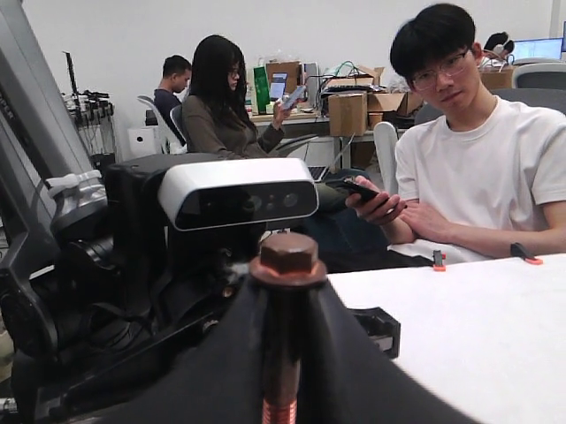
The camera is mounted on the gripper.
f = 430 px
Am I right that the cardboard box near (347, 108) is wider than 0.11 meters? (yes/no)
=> Yes
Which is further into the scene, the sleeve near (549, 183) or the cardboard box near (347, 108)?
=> The cardboard box
